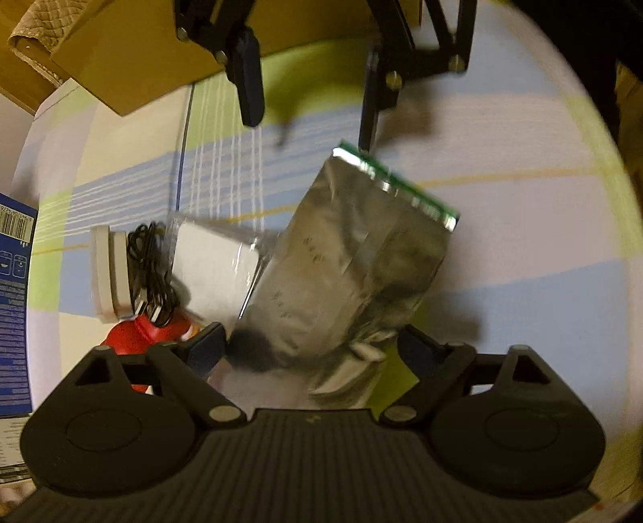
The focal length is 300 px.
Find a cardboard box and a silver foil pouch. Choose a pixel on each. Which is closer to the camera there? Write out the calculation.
Cardboard box: pixel (123, 51), depth ~ 17.9 cm
Silver foil pouch: pixel (356, 260), depth ~ 13.6 cm
Compare the depths: 13.6 < 17.9
Answer: silver foil pouch
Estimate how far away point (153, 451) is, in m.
0.044
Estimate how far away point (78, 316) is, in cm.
21.7
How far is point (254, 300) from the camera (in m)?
0.143
